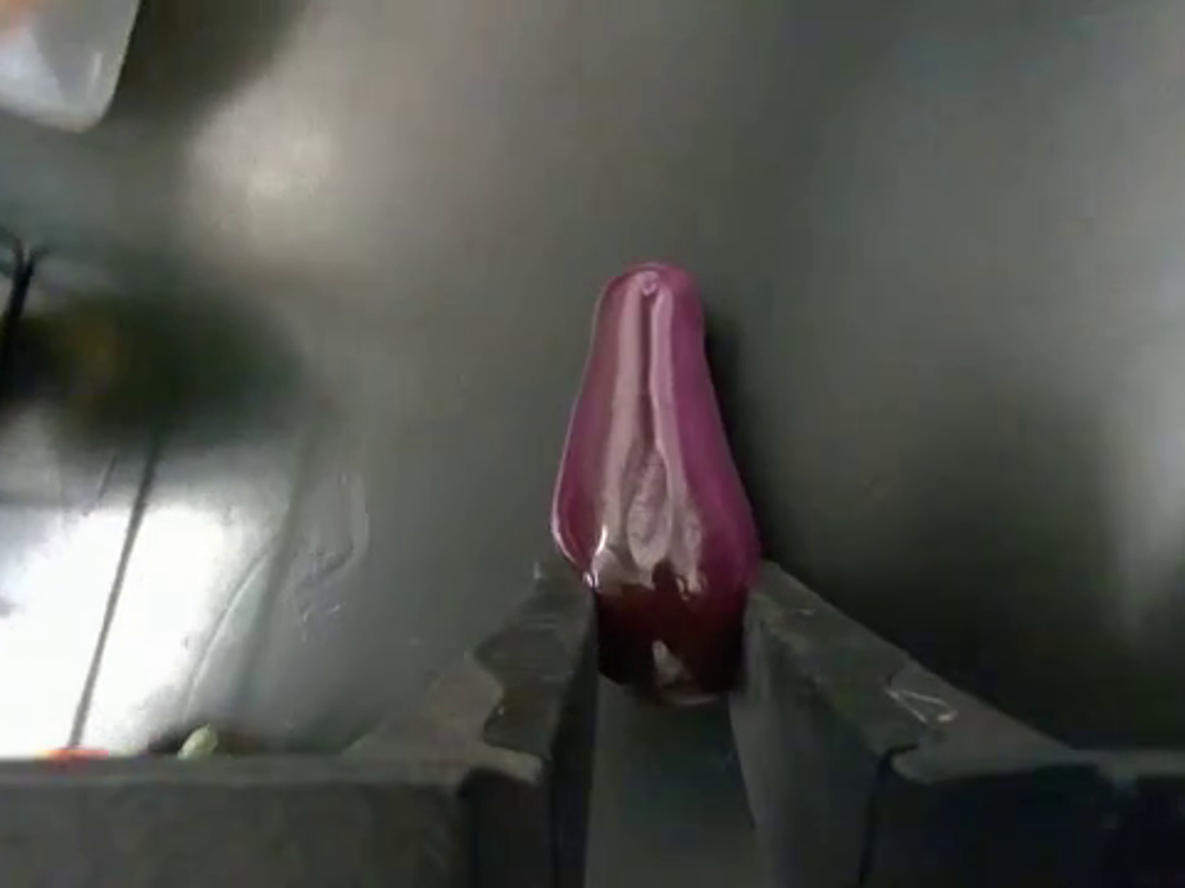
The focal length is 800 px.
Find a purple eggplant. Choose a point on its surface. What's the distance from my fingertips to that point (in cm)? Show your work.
Where the fingertips would meet: at (664, 591), depth ~ 11.0 cm
Purple eggplant: at (650, 516), depth ~ 9.6 cm
Ahead = object depth - fingertip depth = 9.6 - 11.0 = -1.4 cm
Right of the fingertips ~ -0.3 cm
Down from the fingertips ~ -1.1 cm
Distance = sqrt(ahead**2 + right**2 + down**2) = sqrt((-1.4)**2 + (-0.3)**2 + (-1.1)**2) = 1.8 cm
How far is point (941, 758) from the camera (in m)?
0.057
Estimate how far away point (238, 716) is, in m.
0.151
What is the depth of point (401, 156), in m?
0.143
